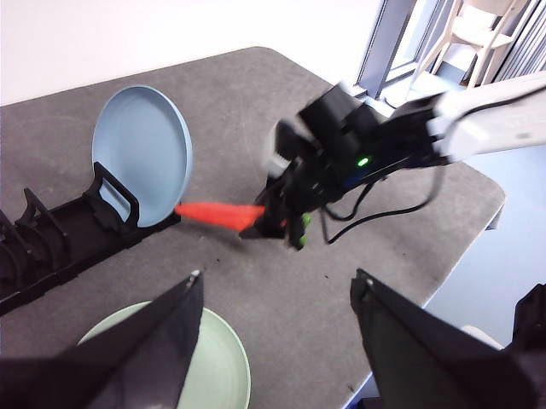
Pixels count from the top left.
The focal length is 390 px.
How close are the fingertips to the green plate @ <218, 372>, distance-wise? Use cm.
38.1 centimeters
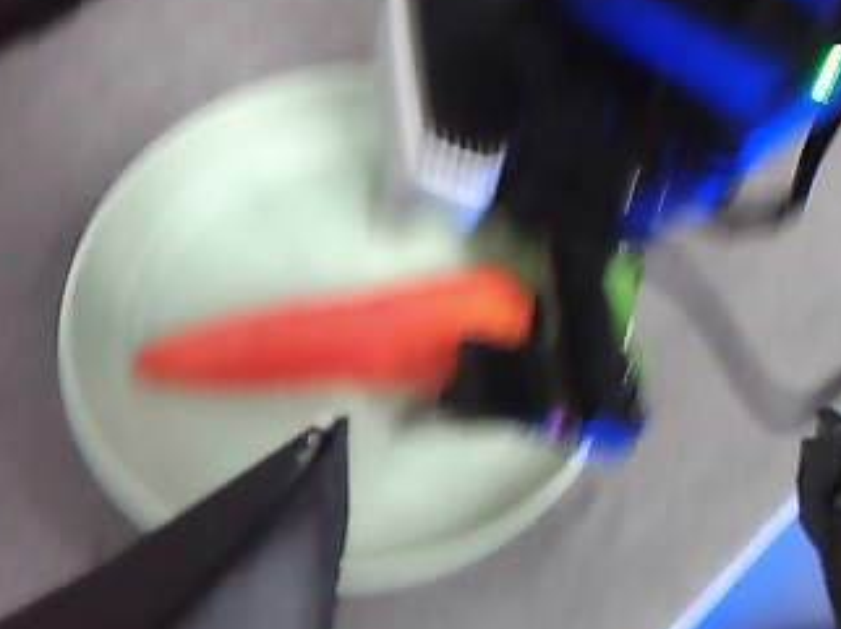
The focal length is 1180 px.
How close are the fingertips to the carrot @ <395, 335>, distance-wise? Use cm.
30.4 centimeters
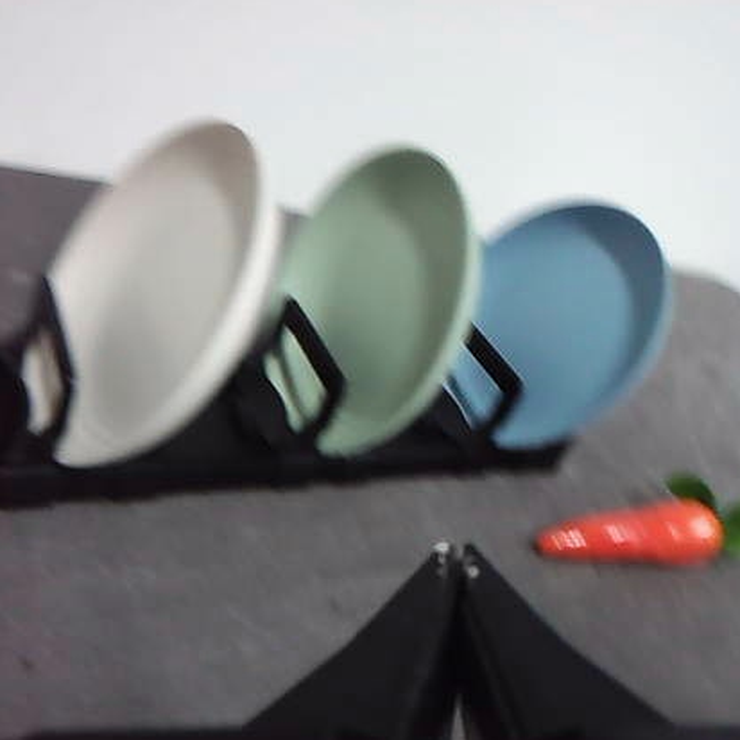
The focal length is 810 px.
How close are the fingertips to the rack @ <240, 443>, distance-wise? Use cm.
41.0 centimeters
